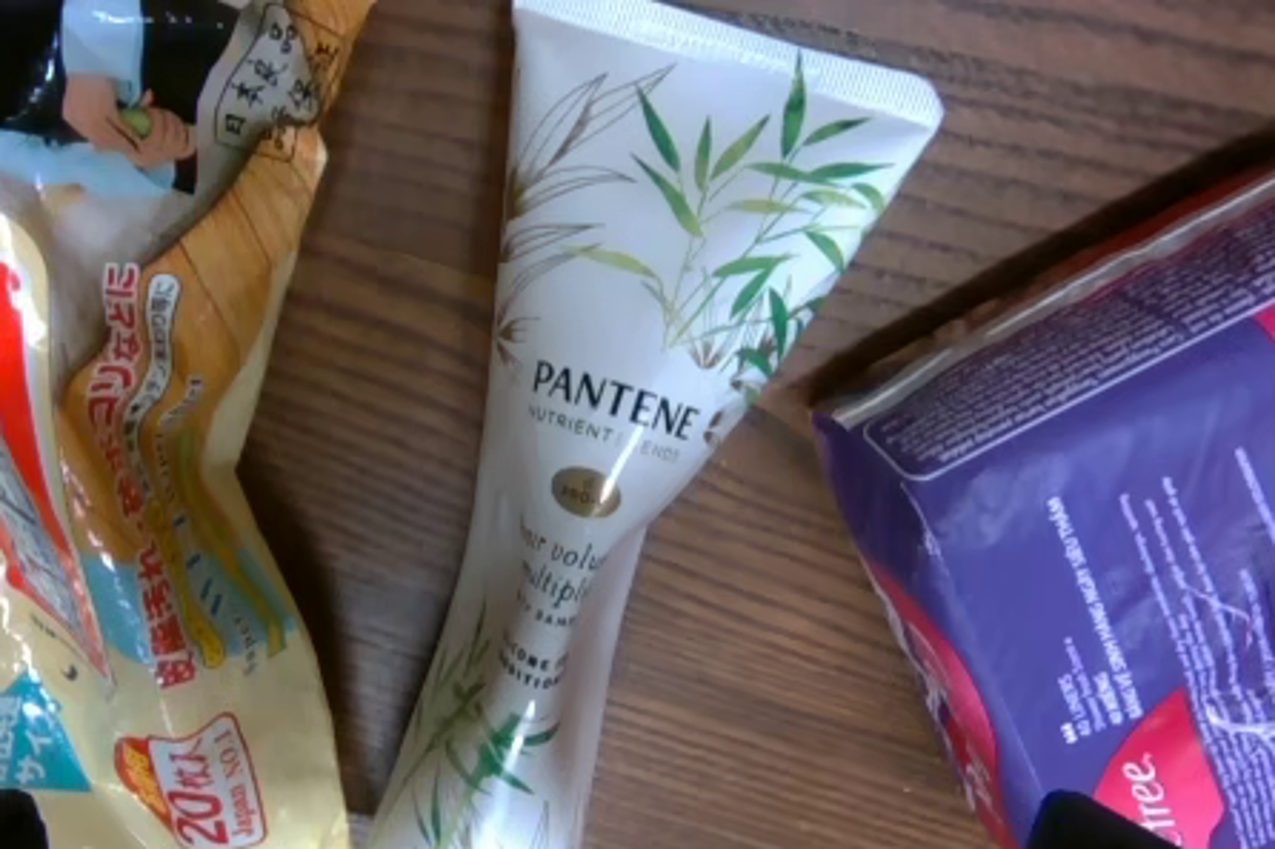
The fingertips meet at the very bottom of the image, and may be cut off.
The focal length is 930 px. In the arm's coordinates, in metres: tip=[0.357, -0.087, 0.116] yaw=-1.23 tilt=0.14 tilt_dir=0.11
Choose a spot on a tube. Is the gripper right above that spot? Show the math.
Tube: pixel (716, 147)
Going straight down, the gripper lands at: (499, 561)
Error right in the picture ≈ 0.037 m
Error up in the picture ≈ 0.073 m
Picture right, in the arm's axes = (cos(yaw), sin(yaw)) = (cos(-1.23), sin(-1.23)) = (0.334, -0.942)
Picture up, in the arm's axes = (-sin(yaw), cos(yaw)) = (0.942, 0.334)
Move = error right × picture right + error up × picture up = 0.037 × (0.334, -0.942) + 0.073 × (0.942, 0.334) = (0.081, -0.010) m
Target = tip + move = (0.357, -0.087) + (0.081, -0.010) = (0.438, -0.097) m
Length of the move = √(0.081² + (-0.010)²) = 0.082 m
Lined up (within 0.02 m)? 0.082 ≥ 0.02, so no
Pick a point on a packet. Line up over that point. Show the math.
Packet: pixel (1127, 481)
Going straight down, the gripper lands at: (499, 561)
Error right in the picture ≈ 0.104 m
Error up in the picture ≈ 0.021 m
Picture right, in the arm's axes = (cos(yaw), sin(yaw)) = (cos(-1.23), sin(-1.23)) = (0.334, -0.942)
Picture up, in the arm's axes = (-sin(yaw), cos(yaw)) = (0.942, 0.334)
Move = error right × picture right + error up × picture up = 0.104 × (0.334, -0.942) + 0.021 × (0.942, 0.334) = (0.055, -0.091) m
Target = tip + move = (0.357, -0.087) + (0.055, -0.091) = (0.412, -0.178) m
Length of the move = √(0.055² + (-0.091)²) = 0.106 m
Lined up before the move (within 0.02 m)? 0.106 ≥ 0.02, so no
